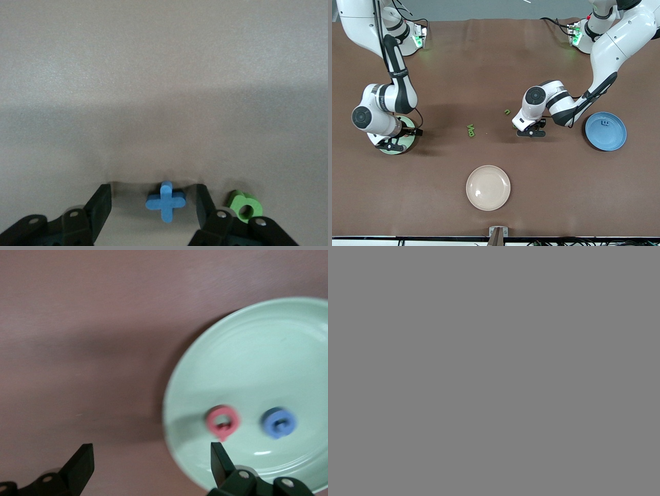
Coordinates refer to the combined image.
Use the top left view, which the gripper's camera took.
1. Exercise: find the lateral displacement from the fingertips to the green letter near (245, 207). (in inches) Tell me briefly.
2.8 inches right, roughly.
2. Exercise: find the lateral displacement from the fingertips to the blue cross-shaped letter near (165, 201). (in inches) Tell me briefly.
0.4 inches right, roughly.
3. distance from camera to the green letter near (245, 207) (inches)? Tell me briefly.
Approximately 5.9 inches.
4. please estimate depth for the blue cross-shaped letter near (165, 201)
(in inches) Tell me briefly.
I'd say 5.8 inches.
